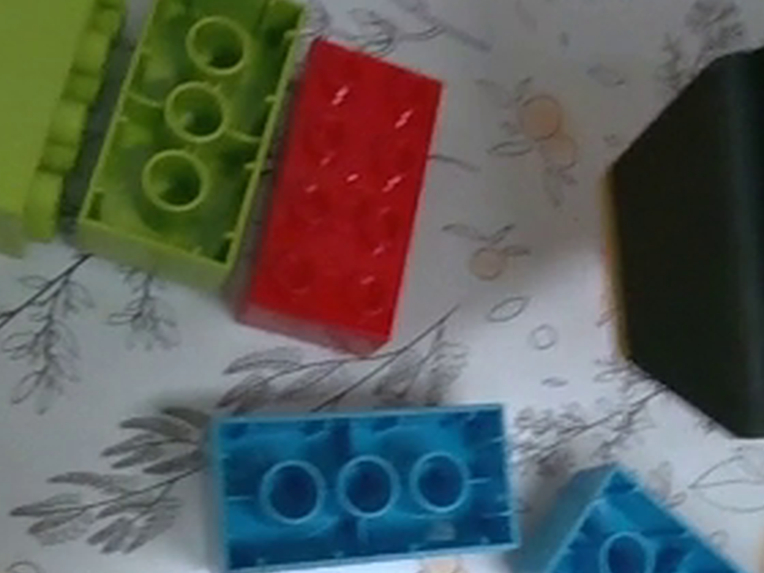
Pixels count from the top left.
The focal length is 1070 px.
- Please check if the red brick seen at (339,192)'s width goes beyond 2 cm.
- yep
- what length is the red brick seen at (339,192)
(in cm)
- 6.4 cm
